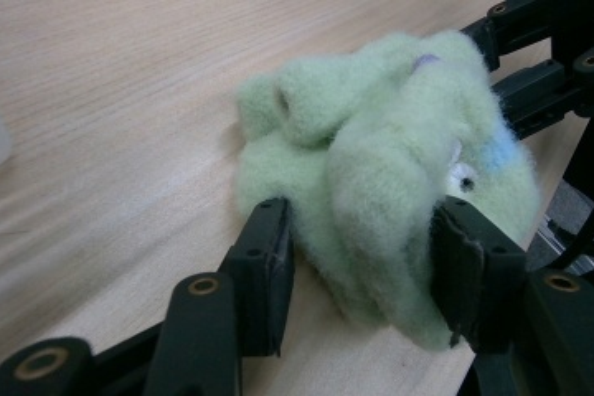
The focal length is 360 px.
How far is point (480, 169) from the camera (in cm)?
9.7
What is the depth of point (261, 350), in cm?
6.8
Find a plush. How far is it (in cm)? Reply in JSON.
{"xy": [378, 136], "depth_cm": 8.1}
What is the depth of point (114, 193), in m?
0.101
